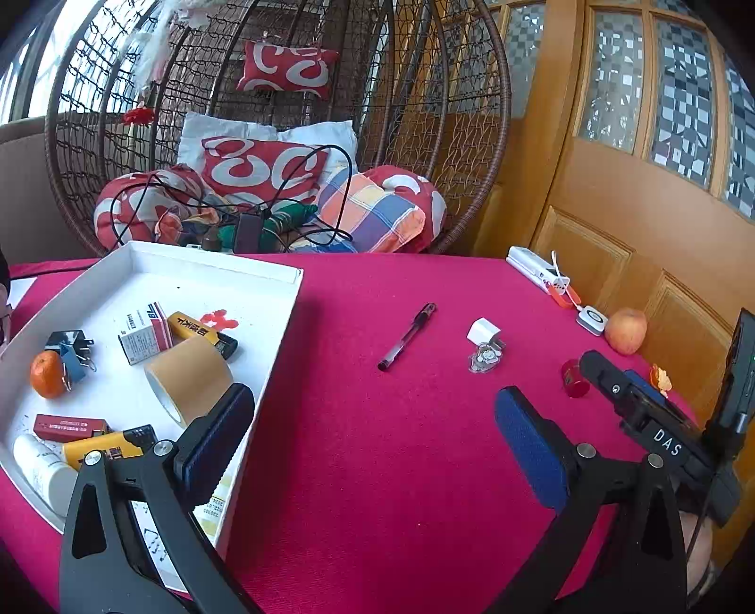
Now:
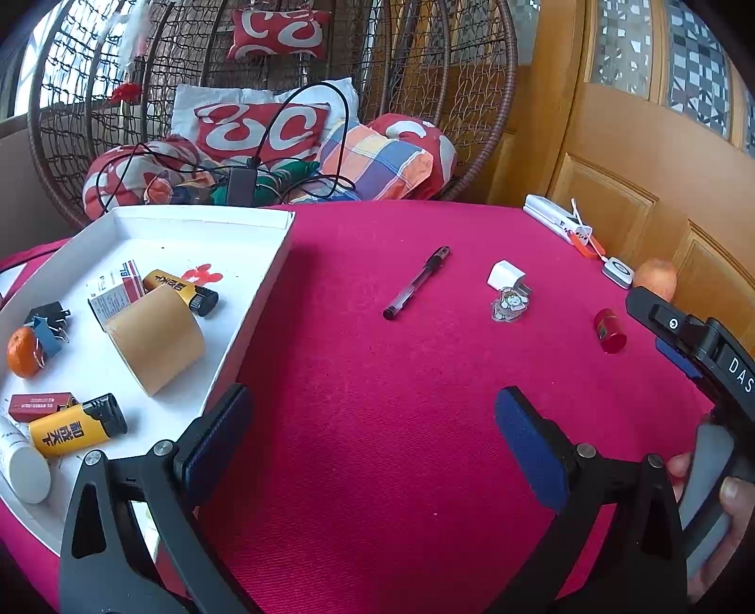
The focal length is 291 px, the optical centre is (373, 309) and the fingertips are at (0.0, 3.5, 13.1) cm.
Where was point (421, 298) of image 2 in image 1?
[409, 352]
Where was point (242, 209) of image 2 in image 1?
[255, 261]
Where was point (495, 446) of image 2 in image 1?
[476, 475]
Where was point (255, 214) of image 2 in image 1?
[266, 267]
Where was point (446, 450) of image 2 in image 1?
[433, 477]
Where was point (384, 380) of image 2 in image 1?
[379, 421]
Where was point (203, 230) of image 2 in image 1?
[218, 277]
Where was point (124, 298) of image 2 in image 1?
[152, 337]
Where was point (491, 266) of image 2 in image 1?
[471, 323]
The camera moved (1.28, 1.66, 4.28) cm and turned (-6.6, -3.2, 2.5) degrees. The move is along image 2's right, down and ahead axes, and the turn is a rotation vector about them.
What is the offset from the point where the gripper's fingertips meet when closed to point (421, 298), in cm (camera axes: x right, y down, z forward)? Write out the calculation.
Match in image 1: (409, 352)
Lens distortion: small
Corrected for the turn = (409, 352) rotated by (6.6, 3.2, -2.5) degrees = (426, 316)
Parallax in y = 316 − 298 = 18 px
Pixels from centre = 316 − 309 = 7 px
Depth = (focal length × move down − pixels from centre × move ahead) / parallax = (291 × 1.66 − 7 × 4.28) / 18 = (483.06 − 29.96) / 18 = 453.1 / 18 = 25.2 cm
Right of the camera = (x − centre x) × depth / focal length = (421 − 373) × 25.2 / 291 = 4.2 cm
Down from the camera = (y − centre y) × depth / focal length = (298 − 309) × 25.2 / 291 = -1.0 cm
From the fingertips = (right, down, depth) − fingertips = (4.2, -1.0, 25.2) − (0.0, 3.5, 13.1) = (4.2, -4.5, 12.1) cm
Between the fingers? no
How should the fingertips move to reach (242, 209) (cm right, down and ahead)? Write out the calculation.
Match in image 1: (255, 261)
Lens distortion: too large to triangulate
Depth by eye ≈ 25.0 cm
Right of the camera ≈ -12.7 cm
Down from the camera ≈ -9.6 cm
From the fingertips = (right, down, depth) − fingertips = (-12.7, -9.6, 25.0) − (0.0, 3.5, 13.1) = (-12.7, -13.1, 11.9) cm
Between the fingers? no
